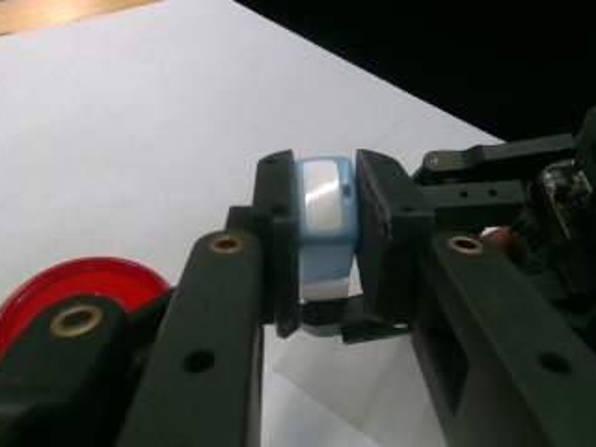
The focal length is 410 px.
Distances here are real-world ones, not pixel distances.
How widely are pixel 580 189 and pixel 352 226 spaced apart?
0.299 ft

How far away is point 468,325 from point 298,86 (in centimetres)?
36.6

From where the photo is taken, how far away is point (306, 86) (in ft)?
1.310

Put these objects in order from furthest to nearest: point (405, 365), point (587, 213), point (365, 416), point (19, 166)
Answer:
point (19, 166) → point (405, 365) → point (365, 416) → point (587, 213)

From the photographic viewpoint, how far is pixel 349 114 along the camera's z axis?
0.385 metres

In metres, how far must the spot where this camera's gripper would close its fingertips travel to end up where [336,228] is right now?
0.011

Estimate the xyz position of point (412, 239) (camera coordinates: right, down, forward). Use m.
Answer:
(0.023, 0.003, 0.083)

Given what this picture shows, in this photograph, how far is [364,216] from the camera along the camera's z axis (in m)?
0.100

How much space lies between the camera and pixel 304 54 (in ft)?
1.467

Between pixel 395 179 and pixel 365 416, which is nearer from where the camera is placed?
pixel 395 179

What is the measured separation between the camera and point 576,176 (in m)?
0.139

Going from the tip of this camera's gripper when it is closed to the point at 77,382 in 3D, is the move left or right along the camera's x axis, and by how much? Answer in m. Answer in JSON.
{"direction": "left", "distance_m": 0.032}

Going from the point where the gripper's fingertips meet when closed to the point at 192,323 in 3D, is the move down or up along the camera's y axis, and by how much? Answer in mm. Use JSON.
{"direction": "down", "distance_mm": 19}

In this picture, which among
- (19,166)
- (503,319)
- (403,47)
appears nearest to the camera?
(503,319)

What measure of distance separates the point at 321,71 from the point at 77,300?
0.409 m

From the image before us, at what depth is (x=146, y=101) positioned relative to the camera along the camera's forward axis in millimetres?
317

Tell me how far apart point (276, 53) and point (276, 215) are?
1.281 feet

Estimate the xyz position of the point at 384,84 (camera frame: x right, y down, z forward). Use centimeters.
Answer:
(9.6, -15.3, 44.6)

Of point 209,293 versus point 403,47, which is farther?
point 403,47

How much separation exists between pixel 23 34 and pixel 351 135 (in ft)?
0.946

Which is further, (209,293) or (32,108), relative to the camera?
(32,108)

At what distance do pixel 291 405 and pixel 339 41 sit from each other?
0.735m

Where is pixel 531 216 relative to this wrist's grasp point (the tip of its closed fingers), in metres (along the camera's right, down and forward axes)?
(0.082, 0.002, 0.042)

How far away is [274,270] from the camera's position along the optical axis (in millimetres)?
87

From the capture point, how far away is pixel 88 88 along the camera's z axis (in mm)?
310

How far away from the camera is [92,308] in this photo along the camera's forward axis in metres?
0.063

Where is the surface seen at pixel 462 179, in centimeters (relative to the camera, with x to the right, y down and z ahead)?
(6.6, -1.8, 16.2)
